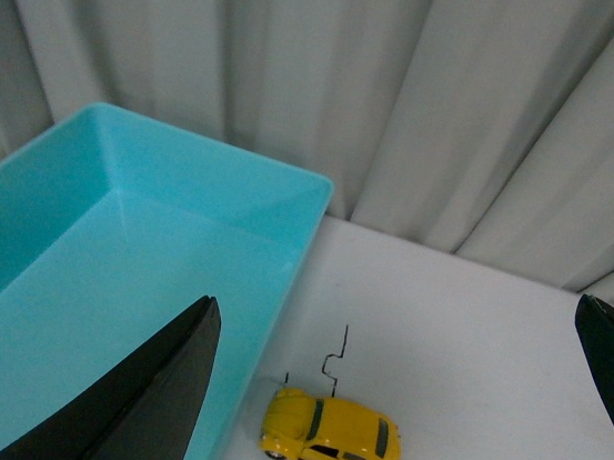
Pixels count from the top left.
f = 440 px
Prompt: gripper pushed 10 cm where it points... still short of the bin at 220,150? Yes or no?
Response: Yes.

Prompt: Which way and how far, horizontally and vertically, to line the fingers up with the toy at 332,435?
Response: Slide 2.2 cm left and 22.3 cm down.

Prompt: Tell me whether the bin at 220,150 sits left of the fingers. Yes or no?
Response: Yes.

